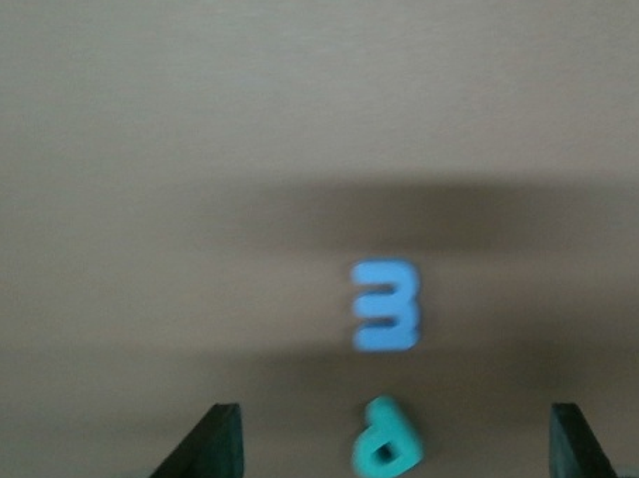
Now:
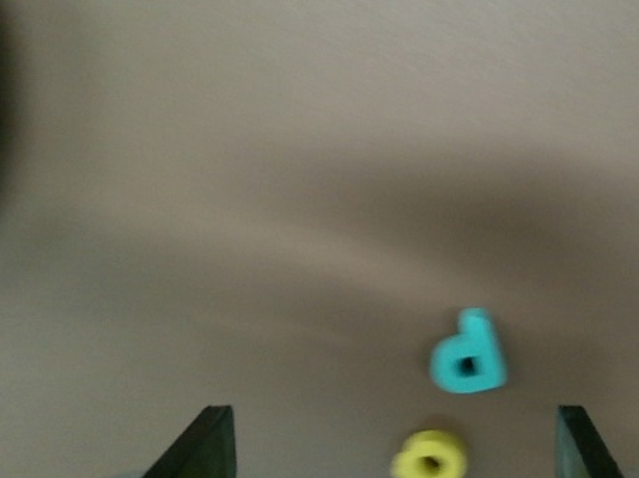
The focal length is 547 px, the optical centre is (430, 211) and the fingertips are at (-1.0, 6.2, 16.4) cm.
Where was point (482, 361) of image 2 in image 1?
[397, 444]
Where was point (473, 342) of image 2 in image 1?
[384, 429]
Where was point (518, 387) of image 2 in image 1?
[439, 455]
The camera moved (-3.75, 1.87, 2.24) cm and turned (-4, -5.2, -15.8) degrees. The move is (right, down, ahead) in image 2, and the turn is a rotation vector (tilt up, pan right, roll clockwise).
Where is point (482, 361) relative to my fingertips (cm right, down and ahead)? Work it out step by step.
In image 1: (397, 444)
Lens distortion: small
Without the rotation = (397, 444) rotated by (4, 5.2, 15.8) degrees = (391, 389)
Disparity in x = 391 - 482 = -91 px
Pixels from centre = 391 - 430 = -39 px
Depth = (focal length * move right - pixels from centre * move ahead) / disparity = (547 * (-3.75) - (-39) * 2.24) / (-91) = (-2051.25 - (-87.36)) / (-91) = -1963.89 / (-91) = 21.6 cm
Right of the camera = (x - centre x) * depth / focal length = (482 - 430) * 21.6 / 547 = 2.1 cm
Down from the camera = (y - centre y) * depth / focal length = (361 - 211) * 21.6 / 547 = 5.9 cm
From the fingertips = (right, down, depth) - fingertips = (2.1, 5.9, 21.6) - (-1.0, 6.2, 16.4) = (3.1, -0.3, 5.2) cm
Would closing now pinch that exact spot? no
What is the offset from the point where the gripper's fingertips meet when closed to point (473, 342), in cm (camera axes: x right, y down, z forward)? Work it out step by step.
In image 1: (384, 429)
Lens distortion: small
Without the rotation = (384, 429) rotated by (4, 5.2, 15.8) degrees = (383, 372)
Disparity in x = 383 - 473 = -90 px
Pixels from centre = 383 - 430 = -47 px
Depth = (focal length * move right - pixels from centre * move ahead) / disparity = (547 * (-3.75) - (-47) * 2.24) / (-90) = (-2051.25 - (-105.28)) / (-90) = -1945.97 / (-90) = 21.6 cm
Right of the camera = (x - centre x) * depth / focal length = (473 - 430) * 21.6 / 547 = 1.7 cm
Down from the camera = (y - centre y) * depth / focal length = (342 - 211) * 21.6 / 547 = 5.2 cm
From the fingertips = (right, down, depth) - fingertips = (1.7, 5.2, 21.6) - (-1.0, 6.2, 16.4) = (2.7, -1.0, 5.2) cm
Would closing now pinch that exact spot? no
